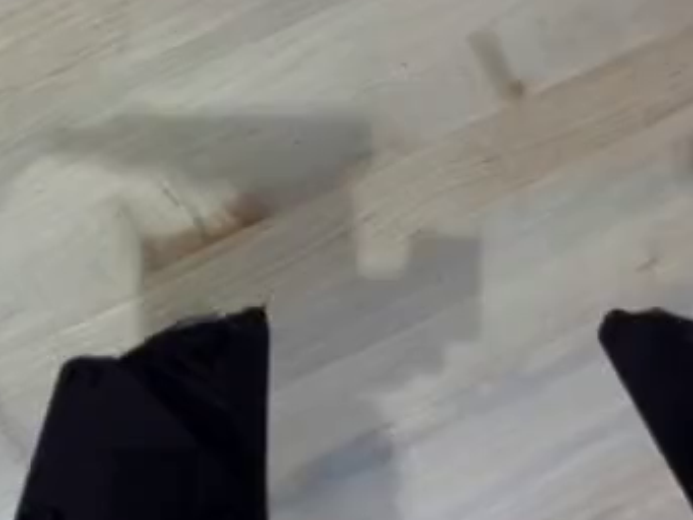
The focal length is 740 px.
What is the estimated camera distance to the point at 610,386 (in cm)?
46.0

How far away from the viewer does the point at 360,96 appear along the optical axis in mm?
421

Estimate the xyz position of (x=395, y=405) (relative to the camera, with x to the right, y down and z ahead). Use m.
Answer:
(0.028, 0.085, 0.436)

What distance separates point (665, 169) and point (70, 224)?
347 millimetres

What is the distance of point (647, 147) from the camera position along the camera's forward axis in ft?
1.50

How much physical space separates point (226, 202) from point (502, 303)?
0.17m

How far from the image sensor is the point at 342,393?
1.410 feet

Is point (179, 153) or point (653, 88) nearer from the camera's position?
point (179, 153)

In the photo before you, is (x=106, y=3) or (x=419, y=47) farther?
(x=419, y=47)

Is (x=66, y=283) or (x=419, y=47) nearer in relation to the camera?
(x=66, y=283)

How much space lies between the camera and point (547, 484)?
1.502ft

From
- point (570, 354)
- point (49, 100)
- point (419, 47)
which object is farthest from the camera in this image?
point (570, 354)

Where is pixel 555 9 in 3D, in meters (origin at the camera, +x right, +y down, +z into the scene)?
(0.118, -0.143, 0.441)

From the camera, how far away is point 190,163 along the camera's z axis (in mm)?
405

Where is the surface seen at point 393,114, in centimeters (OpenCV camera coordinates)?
(2.6, -8.2, 42.5)

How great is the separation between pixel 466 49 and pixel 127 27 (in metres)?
0.19

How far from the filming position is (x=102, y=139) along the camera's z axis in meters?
0.39

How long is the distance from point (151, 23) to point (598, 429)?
35.1 cm

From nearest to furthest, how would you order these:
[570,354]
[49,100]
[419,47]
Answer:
1. [49,100]
2. [419,47]
3. [570,354]

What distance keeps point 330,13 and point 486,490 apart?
292 millimetres

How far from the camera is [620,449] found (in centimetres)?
46.5

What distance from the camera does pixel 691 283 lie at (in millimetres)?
469

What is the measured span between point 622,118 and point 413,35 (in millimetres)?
134
